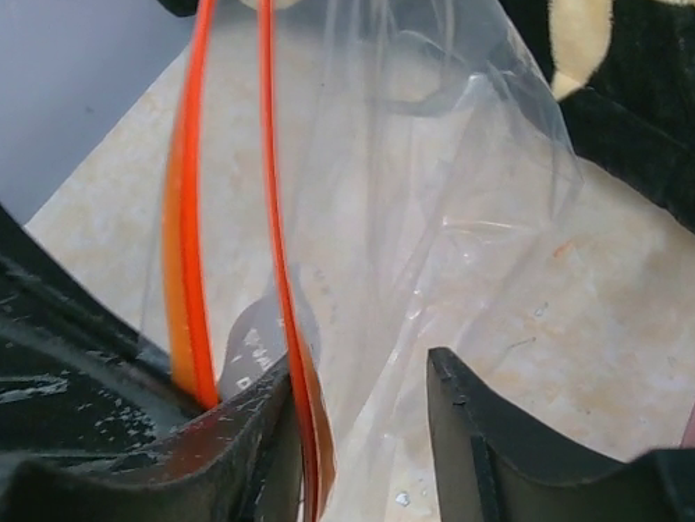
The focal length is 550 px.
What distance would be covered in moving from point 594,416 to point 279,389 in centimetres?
25.1

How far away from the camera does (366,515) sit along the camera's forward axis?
331 mm

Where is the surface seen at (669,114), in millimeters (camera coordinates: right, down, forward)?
(161, -73, 264)

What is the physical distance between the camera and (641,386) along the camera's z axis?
0.967 feet

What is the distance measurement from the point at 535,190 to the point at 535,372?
12.8 centimetres

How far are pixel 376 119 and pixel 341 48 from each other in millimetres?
87

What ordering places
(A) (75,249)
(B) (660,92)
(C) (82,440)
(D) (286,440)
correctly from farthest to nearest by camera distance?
(A) (75,249), (B) (660,92), (C) (82,440), (D) (286,440)

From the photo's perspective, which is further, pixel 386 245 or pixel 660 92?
pixel 386 245

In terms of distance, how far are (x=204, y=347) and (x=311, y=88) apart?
0.421 meters

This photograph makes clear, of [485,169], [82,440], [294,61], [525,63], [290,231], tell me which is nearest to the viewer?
[82,440]

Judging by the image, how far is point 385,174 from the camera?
432 mm

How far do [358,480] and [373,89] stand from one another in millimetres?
312

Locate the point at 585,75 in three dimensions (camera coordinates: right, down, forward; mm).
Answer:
(131, -102, 295)

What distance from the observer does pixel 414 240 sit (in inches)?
15.70

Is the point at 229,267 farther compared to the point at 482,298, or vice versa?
the point at 229,267

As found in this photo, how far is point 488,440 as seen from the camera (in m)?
0.084

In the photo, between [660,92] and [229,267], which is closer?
[660,92]

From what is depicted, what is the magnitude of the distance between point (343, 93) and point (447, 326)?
0.783ft

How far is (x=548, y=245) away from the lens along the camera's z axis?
1.160 ft

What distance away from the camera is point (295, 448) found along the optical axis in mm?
118

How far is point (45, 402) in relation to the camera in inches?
4.81

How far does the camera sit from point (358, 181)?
44.3 cm

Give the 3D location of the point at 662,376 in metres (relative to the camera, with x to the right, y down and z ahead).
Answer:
(0.178, 0.065, 0.292)
